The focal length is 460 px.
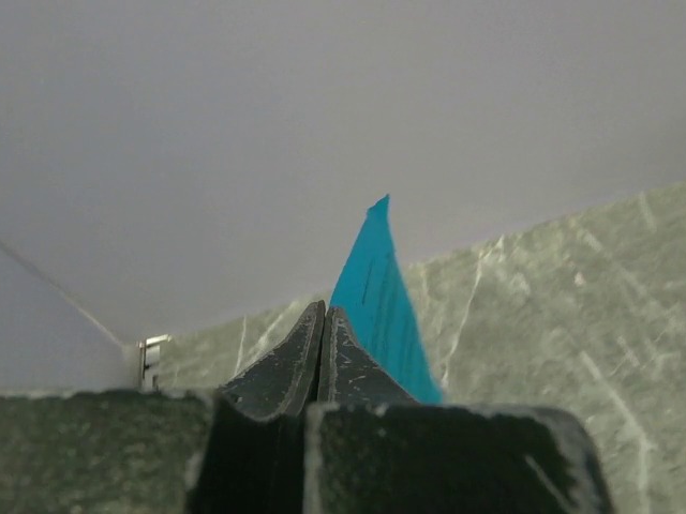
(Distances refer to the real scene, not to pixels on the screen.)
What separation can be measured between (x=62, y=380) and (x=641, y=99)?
653mm

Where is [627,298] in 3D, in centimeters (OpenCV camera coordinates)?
(30.3, 4.4, 48.6)

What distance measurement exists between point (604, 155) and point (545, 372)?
251mm

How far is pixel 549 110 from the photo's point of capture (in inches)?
17.91

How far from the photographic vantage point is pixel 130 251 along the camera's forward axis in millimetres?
482

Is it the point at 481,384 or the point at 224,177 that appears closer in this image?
the point at 224,177

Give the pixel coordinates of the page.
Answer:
(378, 295)

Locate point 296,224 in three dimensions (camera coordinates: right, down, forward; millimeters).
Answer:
(-50, -35, 500)

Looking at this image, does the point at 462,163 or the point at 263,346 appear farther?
the point at 263,346

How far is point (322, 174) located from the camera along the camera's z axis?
0.457 m

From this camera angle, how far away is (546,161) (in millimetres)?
501

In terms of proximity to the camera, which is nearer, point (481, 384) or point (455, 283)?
point (481, 384)

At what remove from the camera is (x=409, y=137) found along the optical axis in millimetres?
447

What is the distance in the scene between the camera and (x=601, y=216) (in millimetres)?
552

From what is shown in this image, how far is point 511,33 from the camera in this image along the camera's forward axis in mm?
390

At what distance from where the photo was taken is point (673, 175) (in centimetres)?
55.3

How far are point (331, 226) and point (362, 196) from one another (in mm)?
50

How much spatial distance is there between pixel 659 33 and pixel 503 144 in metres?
0.164
